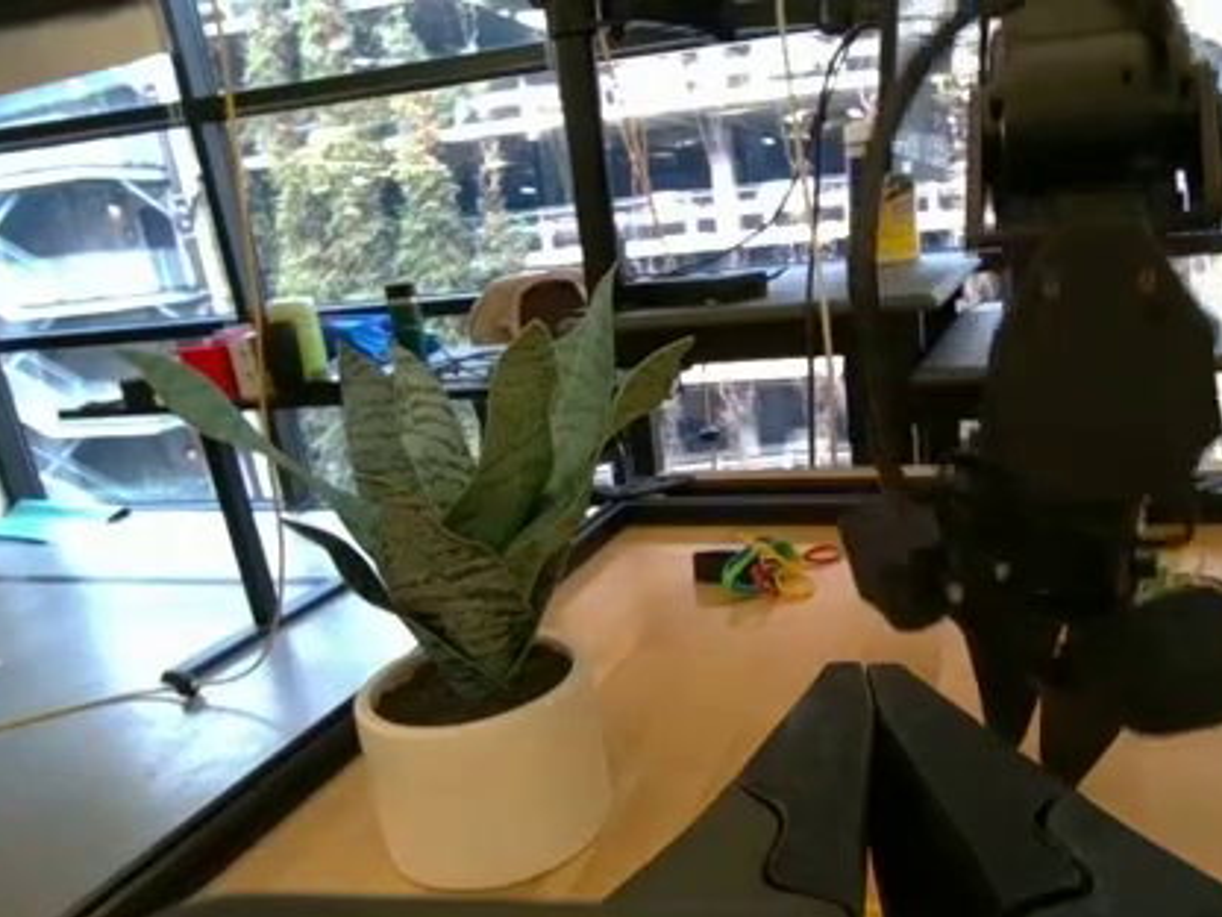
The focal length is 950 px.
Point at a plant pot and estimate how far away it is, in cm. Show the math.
Position in the image: (492, 789)
Opposite edges: (370, 782), (603, 748)
Apparent size = √((603 − 370)² + (782 − 748)²) = 235 px
Real size ≈ 9.4 cm
Distance from the camera = focal length × real size / apparent size = 950 × 9.4 / 235 = 38.0 cm
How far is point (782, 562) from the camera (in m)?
0.68
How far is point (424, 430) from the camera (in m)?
0.39
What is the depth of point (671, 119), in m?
2.34
